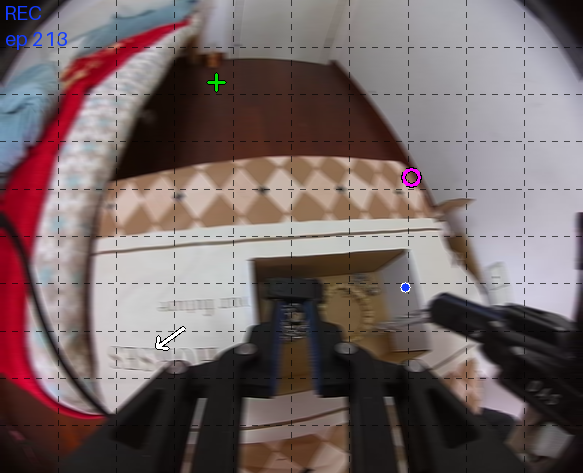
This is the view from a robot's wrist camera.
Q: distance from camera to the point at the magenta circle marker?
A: Somewhere near 15.6 in.
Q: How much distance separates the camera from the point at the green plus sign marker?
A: 45.1 in from the camera.
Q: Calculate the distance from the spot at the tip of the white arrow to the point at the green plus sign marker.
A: roughly 62.7 in
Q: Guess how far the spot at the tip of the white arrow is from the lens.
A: Roughly 8.0 in from the viewpoint.
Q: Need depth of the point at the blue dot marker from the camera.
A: About 9.3 in.
